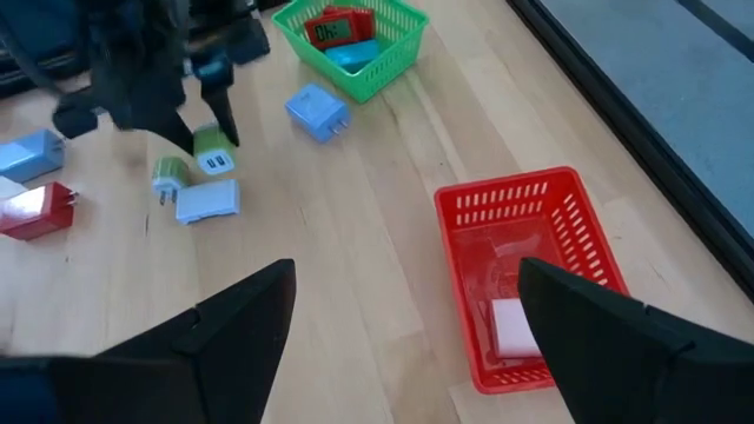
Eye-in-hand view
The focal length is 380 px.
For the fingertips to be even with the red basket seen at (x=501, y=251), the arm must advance 206 mm.
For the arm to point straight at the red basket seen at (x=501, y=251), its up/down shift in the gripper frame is 96 mm down.
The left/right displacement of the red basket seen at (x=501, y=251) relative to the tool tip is 99 mm to the right.
